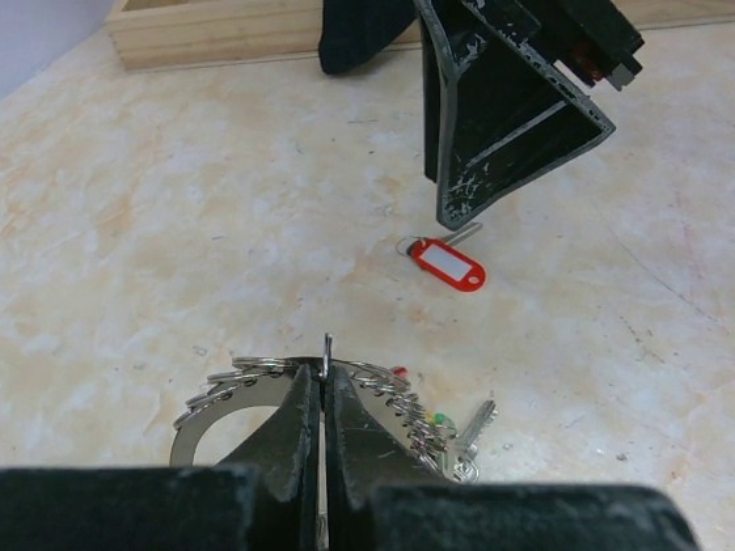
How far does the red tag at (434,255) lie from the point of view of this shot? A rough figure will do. about 32 cm
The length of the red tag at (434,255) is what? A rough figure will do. about 5 cm
